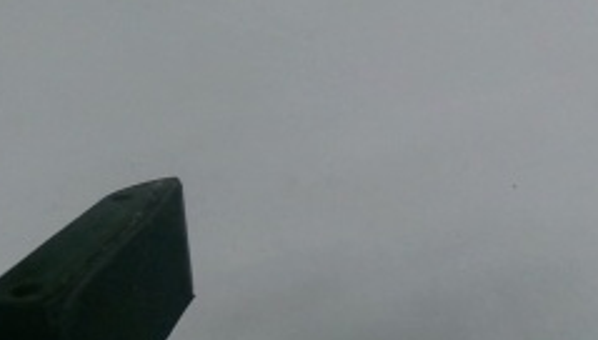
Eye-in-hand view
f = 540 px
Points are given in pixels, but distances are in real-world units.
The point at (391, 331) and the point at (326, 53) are 12 cm apart.
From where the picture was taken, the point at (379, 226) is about 17 cm away.
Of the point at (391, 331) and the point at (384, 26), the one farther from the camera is the point at (384, 26).
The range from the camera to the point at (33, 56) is 24 cm.
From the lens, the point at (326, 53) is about 23 cm away.
